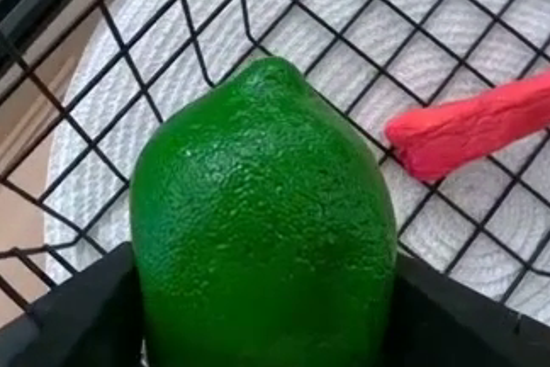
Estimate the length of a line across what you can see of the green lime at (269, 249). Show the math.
Physical span: about 4.2 cm
Edges: (136, 267), (393, 234)
Span in pixels = sqrt((393 - 136)^2 + (267 - 234)^2) = 259 px
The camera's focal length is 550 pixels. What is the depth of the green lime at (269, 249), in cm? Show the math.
Depth = focal length * physical span / span in pixels = 550 * 4.2 / 259 = 8.9 cm
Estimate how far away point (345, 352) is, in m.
0.085
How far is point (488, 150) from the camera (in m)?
0.224
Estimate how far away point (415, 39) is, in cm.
25.2
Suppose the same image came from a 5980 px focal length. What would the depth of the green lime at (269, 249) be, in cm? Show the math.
Depth = focal length * physical span / span in pixels = 5980 * 4.2 / 259 = 97.0 cm
